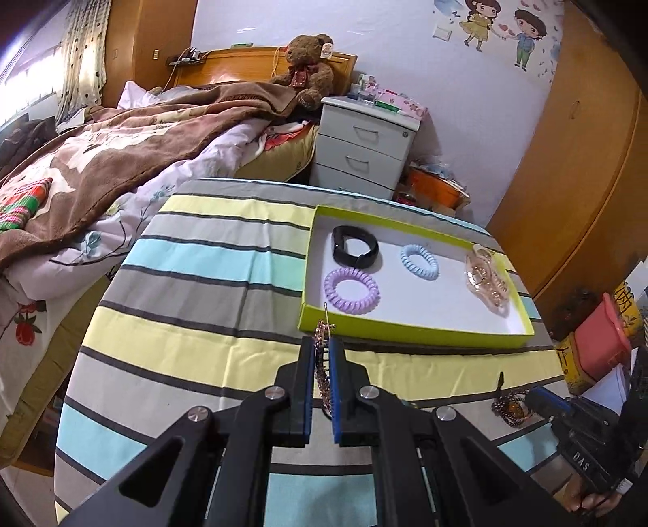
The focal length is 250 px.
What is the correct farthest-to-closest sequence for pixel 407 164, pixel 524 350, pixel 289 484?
1. pixel 407 164
2. pixel 524 350
3. pixel 289 484

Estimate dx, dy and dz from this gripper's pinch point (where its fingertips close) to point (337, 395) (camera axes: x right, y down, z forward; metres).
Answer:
(0.006, 0.005, -0.052)

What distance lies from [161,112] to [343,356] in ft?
4.363

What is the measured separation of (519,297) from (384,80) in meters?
1.334

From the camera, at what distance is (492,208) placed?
3.922 feet

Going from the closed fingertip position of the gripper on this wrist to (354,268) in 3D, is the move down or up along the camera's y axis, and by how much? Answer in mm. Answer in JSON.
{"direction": "up", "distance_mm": 46}

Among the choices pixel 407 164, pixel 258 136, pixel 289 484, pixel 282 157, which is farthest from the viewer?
pixel 407 164

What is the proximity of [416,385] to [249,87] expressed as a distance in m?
1.186

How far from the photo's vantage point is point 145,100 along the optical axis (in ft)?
3.199

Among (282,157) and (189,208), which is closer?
(189,208)

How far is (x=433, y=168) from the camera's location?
3.714 feet

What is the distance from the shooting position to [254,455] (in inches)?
2.00

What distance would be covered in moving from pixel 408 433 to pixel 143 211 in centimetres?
52.6

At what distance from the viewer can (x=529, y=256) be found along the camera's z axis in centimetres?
69.7

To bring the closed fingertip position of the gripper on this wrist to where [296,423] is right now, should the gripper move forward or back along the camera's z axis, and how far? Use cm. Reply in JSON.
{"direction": "back", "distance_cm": 6.2}

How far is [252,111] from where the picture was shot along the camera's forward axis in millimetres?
694

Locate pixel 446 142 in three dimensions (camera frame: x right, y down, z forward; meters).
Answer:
(0.692, -0.748, 1.094)

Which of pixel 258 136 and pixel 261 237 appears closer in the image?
pixel 261 237

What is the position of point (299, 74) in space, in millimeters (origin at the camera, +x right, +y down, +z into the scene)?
(-99, -953, 872)

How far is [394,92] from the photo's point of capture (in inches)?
40.29

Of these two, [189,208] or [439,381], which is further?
[189,208]

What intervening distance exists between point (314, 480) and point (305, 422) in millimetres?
107

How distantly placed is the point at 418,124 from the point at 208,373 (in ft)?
3.542

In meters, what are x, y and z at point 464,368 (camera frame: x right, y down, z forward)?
(0.143, 0.088, 0.206)

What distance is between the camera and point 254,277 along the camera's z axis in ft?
0.769

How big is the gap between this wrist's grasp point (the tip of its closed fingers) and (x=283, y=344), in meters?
0.072

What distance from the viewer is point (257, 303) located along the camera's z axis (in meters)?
0.215
